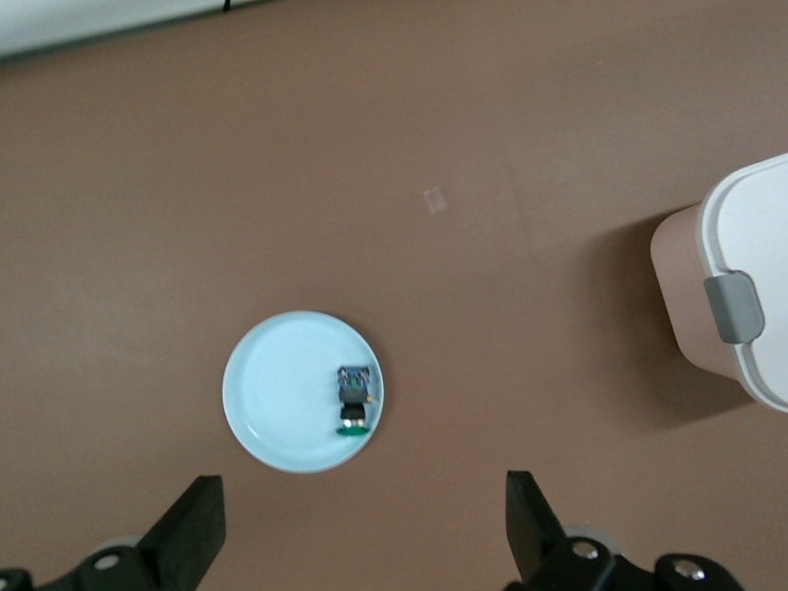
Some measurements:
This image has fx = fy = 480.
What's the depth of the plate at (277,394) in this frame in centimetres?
approx. 56.5 centimetres
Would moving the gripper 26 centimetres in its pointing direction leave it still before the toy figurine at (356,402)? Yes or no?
yes
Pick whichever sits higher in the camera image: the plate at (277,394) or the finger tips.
the plate at (277,394)
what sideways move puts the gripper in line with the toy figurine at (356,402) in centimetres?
3.7 centimetres left
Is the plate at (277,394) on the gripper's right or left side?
left
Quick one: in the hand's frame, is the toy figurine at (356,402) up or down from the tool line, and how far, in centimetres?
8.5 centimetres down
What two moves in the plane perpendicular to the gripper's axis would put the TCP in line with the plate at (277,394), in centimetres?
13.3 centimetres left, then 8.4 centimetres down
